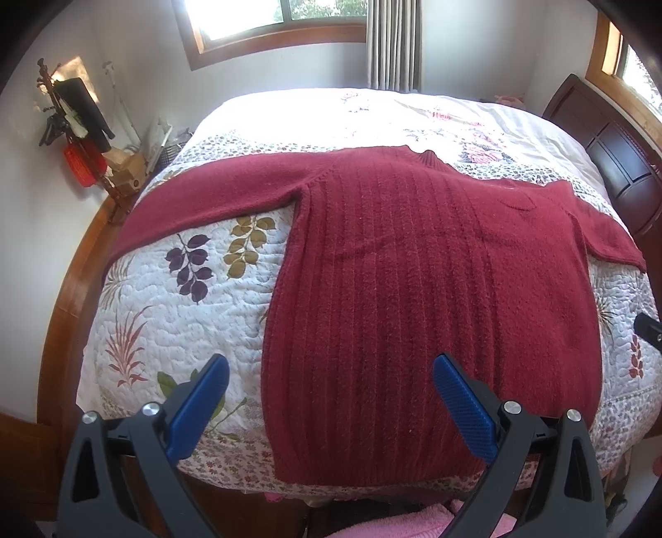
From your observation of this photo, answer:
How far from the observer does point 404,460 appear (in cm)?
20.2

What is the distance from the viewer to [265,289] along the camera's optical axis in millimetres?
279

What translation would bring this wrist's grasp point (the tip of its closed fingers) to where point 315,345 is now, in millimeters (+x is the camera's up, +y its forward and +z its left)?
(-26, 109, 15)

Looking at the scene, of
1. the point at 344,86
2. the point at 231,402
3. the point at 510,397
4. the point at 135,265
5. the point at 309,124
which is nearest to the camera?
the point at 510,397

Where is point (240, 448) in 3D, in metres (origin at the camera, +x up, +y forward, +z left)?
(-0.204, 0.248, 0.111)

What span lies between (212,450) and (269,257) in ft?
0.864

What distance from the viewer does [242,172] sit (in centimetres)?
34.1

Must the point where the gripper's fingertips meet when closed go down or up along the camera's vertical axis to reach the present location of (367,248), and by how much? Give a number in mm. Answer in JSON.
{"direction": "up", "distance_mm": 73}

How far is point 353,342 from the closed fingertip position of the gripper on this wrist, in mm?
111

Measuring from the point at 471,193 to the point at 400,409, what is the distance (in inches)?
11.38

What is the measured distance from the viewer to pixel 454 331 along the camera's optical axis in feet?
0.721

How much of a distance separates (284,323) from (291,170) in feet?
0.736

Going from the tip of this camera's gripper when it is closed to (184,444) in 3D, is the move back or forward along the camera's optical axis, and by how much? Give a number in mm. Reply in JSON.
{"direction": "back", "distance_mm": 67}

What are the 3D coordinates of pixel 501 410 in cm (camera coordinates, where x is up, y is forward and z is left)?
(-4.3, 6.4, -5.8)

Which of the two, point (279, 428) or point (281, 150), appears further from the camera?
point (281, 150)

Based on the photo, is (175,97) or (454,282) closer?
(454,282)

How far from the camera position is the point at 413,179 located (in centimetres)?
32.4

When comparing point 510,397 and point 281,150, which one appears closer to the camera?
point 510,397

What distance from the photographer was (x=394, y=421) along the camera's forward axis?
20.6 centimetres

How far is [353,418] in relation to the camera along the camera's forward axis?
8.42 inches

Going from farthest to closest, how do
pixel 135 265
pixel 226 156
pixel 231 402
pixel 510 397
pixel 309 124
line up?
pixel 309 124 → pixel 226 156 → pixel 135 265 → pixel 231 402 → pixel 510 397

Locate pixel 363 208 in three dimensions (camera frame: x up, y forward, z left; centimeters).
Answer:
(9.3, 31.2, -4.1)

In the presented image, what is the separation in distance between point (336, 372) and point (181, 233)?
0.265 m

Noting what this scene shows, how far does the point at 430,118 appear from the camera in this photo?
0.830 m

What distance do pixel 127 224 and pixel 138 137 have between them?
8.384 feet

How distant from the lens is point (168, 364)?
0.237 metres

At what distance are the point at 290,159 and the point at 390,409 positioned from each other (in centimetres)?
36.2
